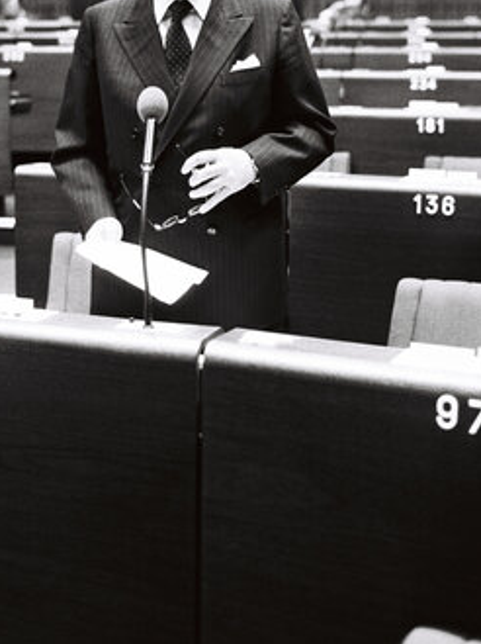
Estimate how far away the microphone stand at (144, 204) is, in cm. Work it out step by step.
Edge pixels: (149, 118), (144, 325)
Physical span across the view: about 27.2 cm
Span in pixels = sqrt((149 - 144)^2 + (325 - 118)^2) = 207 px
Focal length: about 1190 px
Distance from the camera = focal length * physical span / span in pixels = 1190 * 27.2 / 207 = 156.4 cm
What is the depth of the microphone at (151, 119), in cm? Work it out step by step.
Edge pixels: (150, 85), (150, 167)
Physical span across the view: about 11.5 cm
Span in pixels = 167 - 85 = 82 px
Distance from the camera = focal length * physical span / span in pixels = 1190 * 11.5 / 82 = 166.9 cm
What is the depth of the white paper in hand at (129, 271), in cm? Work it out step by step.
Edge pixels: (77, 246), (191, 290)
Physical span across the view: about 17.8 cm
Span in pixels = sqrt((191 - 77)^2 + (290 - 246)^2) = 122 px
Distance from the camera = focal length * physical span / span in pixels = 1190 * 17.8 / 122 = 173.6 cm
